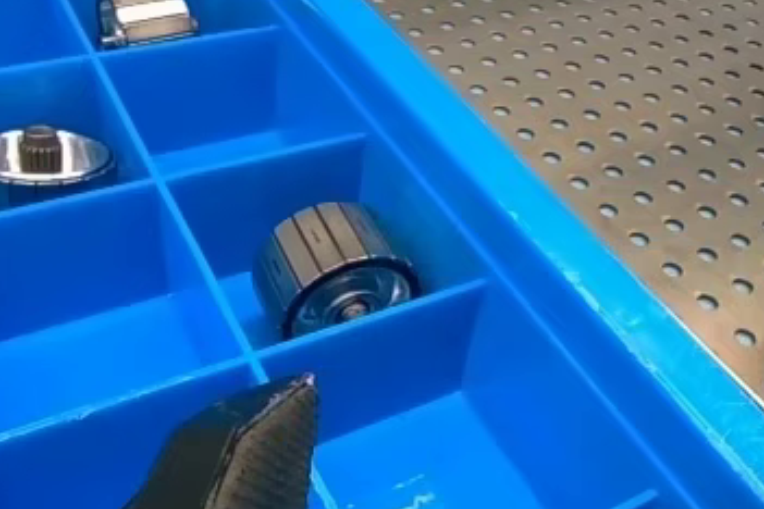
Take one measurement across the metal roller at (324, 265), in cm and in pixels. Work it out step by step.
Actual size ~ 3.3 cm
Edge pixels: (255, 288), (390, 244)
Size in the image = sqrt((390 - 255)**2 + (288 - 244)**2) = 142 px
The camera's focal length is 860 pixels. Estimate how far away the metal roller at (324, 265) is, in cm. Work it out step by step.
Depth = focal length * actual size / size in the image = 860 * 3.3 / 142 = 20.0 cm
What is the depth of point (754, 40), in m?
0.373
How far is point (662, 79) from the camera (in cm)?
33.6
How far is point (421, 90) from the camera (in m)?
0.203
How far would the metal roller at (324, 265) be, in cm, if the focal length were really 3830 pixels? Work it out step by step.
Depth = focal length * actual size / size in the image = 3830 * 3.3 / 142 = 89.0 cm
